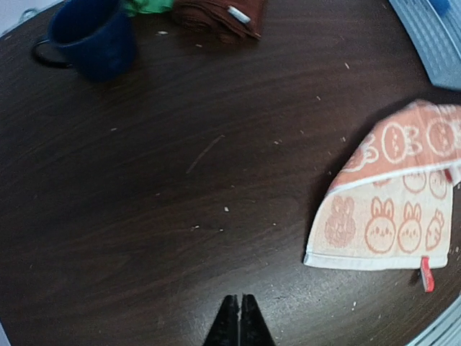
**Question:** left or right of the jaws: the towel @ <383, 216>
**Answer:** Right

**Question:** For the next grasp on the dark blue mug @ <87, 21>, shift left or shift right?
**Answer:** Left

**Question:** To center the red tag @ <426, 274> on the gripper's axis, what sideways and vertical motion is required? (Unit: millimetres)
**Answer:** Right by 256 millimetres; down by 130 millimetres

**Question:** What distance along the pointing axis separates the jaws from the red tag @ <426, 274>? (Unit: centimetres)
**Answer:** About 10.9 centimetres

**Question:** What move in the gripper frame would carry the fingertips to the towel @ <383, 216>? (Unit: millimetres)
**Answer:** Right by 178 millimetres; down by 61 millimetres; forward by 157 millimetres

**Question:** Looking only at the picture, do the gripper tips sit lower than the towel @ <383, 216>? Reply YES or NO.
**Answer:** YES

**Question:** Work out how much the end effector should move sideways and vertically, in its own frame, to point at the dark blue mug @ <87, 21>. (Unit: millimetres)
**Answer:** Left by 180 millimetres; up by 172 millimetres

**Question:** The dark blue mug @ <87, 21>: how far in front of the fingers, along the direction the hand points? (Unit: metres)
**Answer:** About 0.202 metres

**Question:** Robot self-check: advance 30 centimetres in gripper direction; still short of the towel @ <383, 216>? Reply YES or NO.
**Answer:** NO

